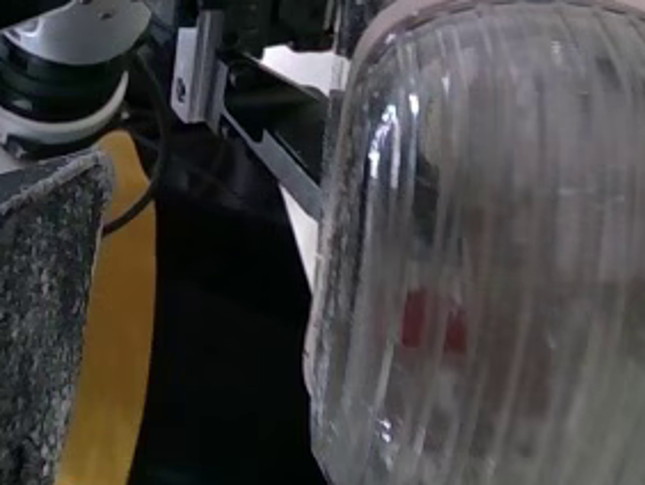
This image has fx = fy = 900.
Q: How far away from the viewer does pixel (421, 81) sit?
A: 8.3cm
Q: Where along the depth axis is pixel (616, 369), counting from the camera?
A: 8.4cm
Q: Compute the norm of the vector from pixel (616, 369) to pixel (421, 81).
A: 3.2cm
Q: How long would a straight line from pixel (321, 419) to pixel (552, 369) be?
A: 2.7cm
Q: How much distance lies between pixel (364, 438) and pixel (554, 406), point to point?
A: 2.0cm
Q: i need the depth for pixel (554, 406)
A: 8.5cm
